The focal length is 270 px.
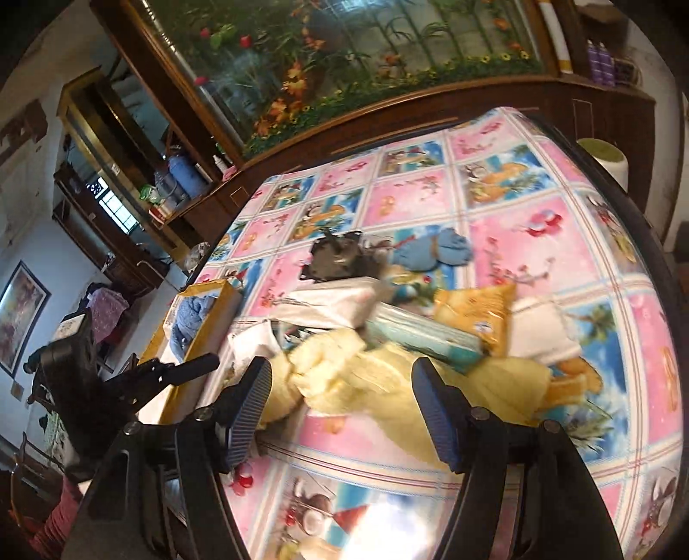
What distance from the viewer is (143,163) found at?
1592mm

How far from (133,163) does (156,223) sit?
23.45 inches

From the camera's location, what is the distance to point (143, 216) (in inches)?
71.04

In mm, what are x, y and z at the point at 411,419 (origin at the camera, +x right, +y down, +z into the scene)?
(41, 75, 140)

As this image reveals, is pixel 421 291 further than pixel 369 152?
No

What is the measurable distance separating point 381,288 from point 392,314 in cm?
5.3

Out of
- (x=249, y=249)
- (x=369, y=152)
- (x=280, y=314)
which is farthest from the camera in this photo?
(x=369, y=152)

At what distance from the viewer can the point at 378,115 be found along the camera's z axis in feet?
3.33

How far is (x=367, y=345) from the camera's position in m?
0.18

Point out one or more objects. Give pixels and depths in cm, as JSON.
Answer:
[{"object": "orange packet", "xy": [473, 306], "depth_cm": 18.4}, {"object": "blue towel", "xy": [189, 314], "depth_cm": 37.3}, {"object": "cardboard box", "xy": [224, 310], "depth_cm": 36.4}, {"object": "white roll", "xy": [542, 331], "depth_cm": 16.0}, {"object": "teal pack", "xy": [422, 336], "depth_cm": 15.8}, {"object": "wooden cabinet", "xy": [387, 112], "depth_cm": 99.1}]

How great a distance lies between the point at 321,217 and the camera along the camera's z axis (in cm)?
45.0

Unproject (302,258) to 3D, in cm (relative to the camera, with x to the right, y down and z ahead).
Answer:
(-5.9, -5.1, 39.2)

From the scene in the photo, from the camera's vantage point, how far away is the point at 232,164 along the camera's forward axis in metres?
1.44

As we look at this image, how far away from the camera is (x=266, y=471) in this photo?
0.661 ft

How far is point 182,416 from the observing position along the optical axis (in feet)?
0.89

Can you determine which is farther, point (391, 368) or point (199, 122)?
point (199, 122)

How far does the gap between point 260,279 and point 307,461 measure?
0.29 metres

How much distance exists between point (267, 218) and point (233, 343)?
1.092 feet
